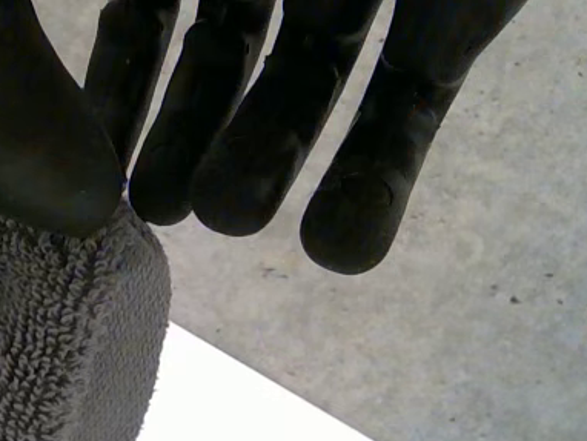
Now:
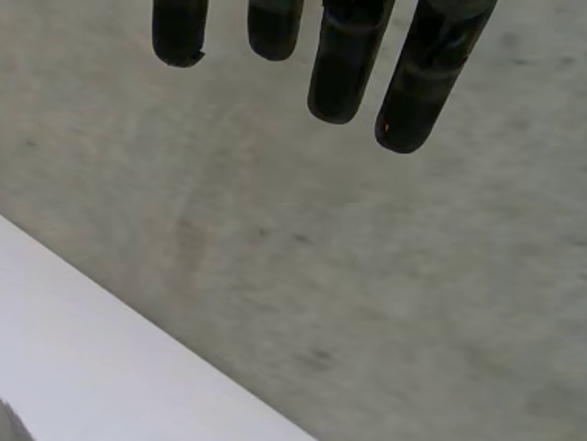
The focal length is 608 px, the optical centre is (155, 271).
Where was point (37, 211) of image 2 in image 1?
out of view
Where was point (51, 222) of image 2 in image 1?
out of view
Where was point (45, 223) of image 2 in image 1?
out of view
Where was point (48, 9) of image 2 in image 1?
out of view
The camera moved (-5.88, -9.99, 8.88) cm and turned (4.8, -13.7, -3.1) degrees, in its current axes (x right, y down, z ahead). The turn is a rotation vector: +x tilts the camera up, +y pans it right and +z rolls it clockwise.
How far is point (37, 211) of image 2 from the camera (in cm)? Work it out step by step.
Same point in image 1: out of view, so can't triangulate
Estimated depth ≈ 75.0 cm
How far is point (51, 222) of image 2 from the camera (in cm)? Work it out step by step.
Same point in image 1: out of view, so can't triangulate
Estimated depth ≈ 74.3 cm
